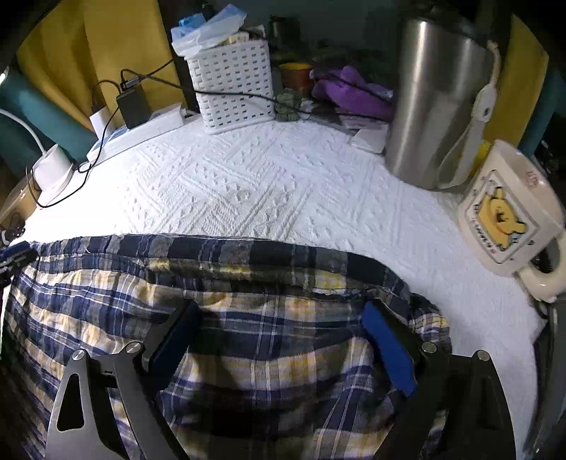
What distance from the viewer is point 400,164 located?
0.171 metres

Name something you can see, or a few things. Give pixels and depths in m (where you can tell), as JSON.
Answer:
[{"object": "Pooh mug", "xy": [506, 219]}, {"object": "steel tumbler", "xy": [435, 92], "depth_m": 0.099}, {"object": "white textured cloth", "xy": [247, 187], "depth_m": 0.186}, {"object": "white basket", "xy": [233, 85], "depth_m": 0.202}]

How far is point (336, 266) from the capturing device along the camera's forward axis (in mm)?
113

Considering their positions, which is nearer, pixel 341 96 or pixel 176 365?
pixel 176 365

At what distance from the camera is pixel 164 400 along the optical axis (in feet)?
0.272

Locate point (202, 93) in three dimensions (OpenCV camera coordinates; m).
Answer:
(-0.090, -0.171, 0.196)

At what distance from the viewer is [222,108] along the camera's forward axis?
223mm

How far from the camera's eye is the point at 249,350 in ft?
0.332

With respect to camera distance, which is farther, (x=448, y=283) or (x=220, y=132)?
(x=220, y=132)

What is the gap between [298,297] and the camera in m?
0.117

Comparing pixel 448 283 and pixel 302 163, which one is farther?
pixel 302 163

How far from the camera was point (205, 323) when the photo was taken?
0.108 meters

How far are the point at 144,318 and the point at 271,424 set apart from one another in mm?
94

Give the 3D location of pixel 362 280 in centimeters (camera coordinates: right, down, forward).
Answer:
(4.5, 2.1, 11.2)

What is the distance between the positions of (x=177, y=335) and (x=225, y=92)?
0.825ft

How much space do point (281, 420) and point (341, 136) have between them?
26.4 cm

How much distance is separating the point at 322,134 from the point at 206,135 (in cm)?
14.9

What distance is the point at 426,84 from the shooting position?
3.95 inches
